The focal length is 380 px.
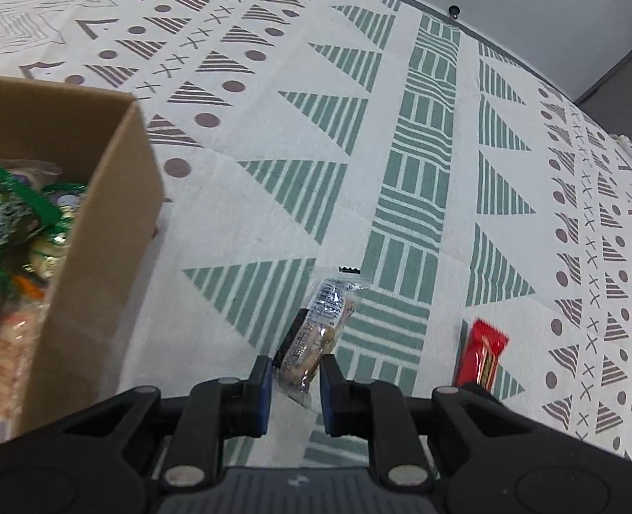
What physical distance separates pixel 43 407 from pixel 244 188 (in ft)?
0.59

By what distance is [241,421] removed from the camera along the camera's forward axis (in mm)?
95

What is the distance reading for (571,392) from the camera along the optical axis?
26.2 centimetres

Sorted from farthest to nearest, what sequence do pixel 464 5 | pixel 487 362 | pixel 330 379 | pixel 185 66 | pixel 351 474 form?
pixel 464 5, pixel 185 66, pixel 487 362, pixel 330 379, pixel 351 474

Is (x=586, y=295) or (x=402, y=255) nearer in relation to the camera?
(x=402, y=255)

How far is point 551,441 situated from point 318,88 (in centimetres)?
30.1

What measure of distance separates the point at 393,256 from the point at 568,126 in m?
0.36

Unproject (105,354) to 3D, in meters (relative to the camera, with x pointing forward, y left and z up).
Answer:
(0.153, 0.097, -0.044)

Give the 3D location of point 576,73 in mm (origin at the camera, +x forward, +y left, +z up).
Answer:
(1142, -1058, 746)

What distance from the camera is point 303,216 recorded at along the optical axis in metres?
0.25

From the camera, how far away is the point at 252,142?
258 mm

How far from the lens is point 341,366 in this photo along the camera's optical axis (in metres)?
0.22

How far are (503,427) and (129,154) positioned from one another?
156 mm

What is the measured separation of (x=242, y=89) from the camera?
0.28 meters

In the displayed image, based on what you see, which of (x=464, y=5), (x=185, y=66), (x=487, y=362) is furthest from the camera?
(x=464, y=5)

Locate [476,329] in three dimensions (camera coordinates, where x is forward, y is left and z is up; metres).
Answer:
(0.240, -0.109, -0.048)

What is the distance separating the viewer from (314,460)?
192 millimetres

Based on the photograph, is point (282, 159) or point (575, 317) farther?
point (575, 317)

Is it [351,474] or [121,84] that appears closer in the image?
[351,474]

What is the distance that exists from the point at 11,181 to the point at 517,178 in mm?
392

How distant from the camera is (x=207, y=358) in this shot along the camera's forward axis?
19.7 cm

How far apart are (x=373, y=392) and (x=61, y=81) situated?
31.6 cm

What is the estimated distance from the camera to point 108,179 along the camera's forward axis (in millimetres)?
123
